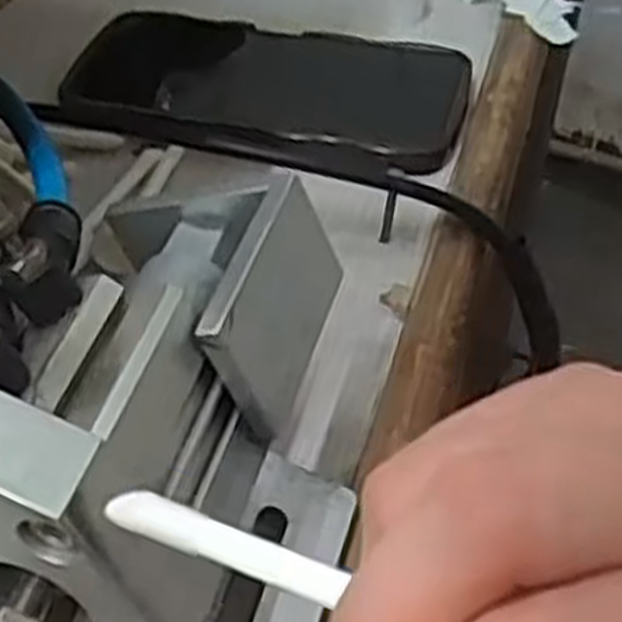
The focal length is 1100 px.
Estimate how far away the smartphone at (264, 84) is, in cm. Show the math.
Edge pixels: (75, 58), (463, 123)
Actual size parallel to the image plane ~ 17.0 cm
Size in pixels = sqrt((463 - 75)**2 + (123 - 58)**2) = 393 px
Distance = focal length * actual size / size in pixels = 1100 * 17.0 / 393 = 47.6 cm
